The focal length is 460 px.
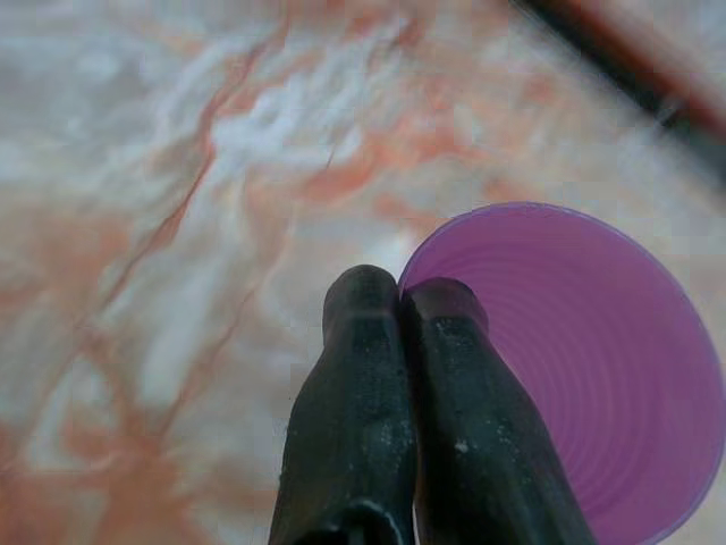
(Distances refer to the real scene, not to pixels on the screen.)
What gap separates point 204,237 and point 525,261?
0.161m

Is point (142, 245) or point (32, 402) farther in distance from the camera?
point (142, 245)

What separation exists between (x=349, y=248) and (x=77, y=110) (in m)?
0.182

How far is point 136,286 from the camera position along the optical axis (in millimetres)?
206

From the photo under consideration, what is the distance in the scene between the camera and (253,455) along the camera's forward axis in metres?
0.172

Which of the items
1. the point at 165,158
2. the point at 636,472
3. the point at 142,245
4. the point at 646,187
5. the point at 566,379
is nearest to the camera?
the point at 636,472

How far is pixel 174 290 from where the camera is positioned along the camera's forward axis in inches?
8.17

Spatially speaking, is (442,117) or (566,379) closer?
(566,379)

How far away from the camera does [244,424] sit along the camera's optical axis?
0.179 meters

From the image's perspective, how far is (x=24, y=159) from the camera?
0.238 metres

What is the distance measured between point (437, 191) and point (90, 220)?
187 mm

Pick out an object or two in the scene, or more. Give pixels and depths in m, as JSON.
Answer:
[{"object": "cup", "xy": [590, 375], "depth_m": 0.126}]

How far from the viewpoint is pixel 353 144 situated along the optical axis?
28.7cm

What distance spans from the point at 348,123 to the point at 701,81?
1.090ft

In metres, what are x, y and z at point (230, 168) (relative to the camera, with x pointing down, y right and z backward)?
(-0.058, -0.076, -0.258)

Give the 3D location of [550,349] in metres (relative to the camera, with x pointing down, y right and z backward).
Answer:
(0.023, 0.055, -0.134)

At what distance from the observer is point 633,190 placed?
309 millimetres

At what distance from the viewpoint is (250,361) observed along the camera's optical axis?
194 millimetres
